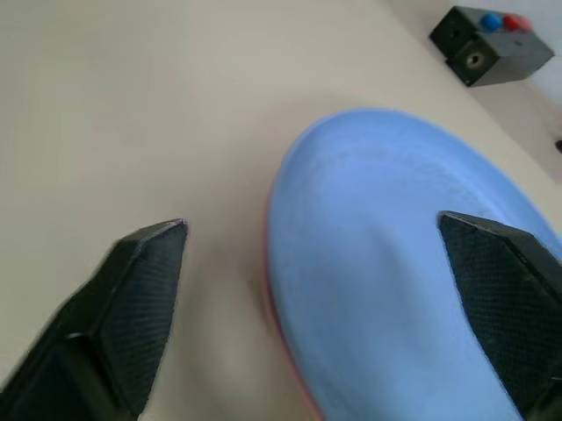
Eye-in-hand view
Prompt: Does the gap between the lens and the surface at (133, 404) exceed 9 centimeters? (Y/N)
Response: N.

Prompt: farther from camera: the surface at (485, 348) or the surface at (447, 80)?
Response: The surface at (447, 80), it's more distant.

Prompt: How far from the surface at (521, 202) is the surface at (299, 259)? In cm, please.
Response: Close to 17.7 centimeters.

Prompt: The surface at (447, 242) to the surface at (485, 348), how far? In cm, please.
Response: About 3.0 centimeters apart.

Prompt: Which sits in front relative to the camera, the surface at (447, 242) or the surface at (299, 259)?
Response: The surface at (447, 242) is in front.

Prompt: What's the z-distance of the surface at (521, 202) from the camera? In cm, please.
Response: It's about 23.4 centimeters away.

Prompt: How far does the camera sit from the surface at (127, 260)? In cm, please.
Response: 6.8 centimeters or so.

